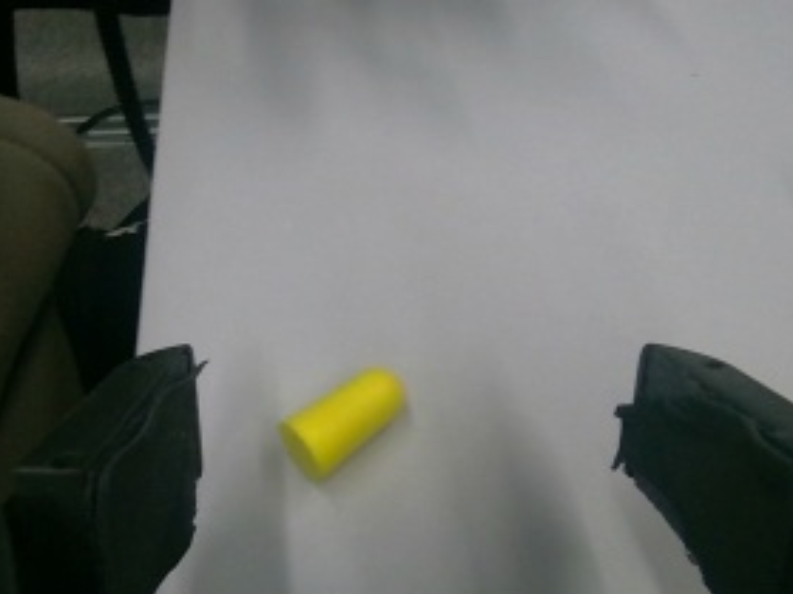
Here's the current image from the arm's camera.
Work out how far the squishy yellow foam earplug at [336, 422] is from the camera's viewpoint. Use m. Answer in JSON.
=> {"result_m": 0.111}
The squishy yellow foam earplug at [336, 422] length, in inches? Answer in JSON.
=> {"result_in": 1.0}
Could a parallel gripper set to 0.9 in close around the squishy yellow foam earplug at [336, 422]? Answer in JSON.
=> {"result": true}
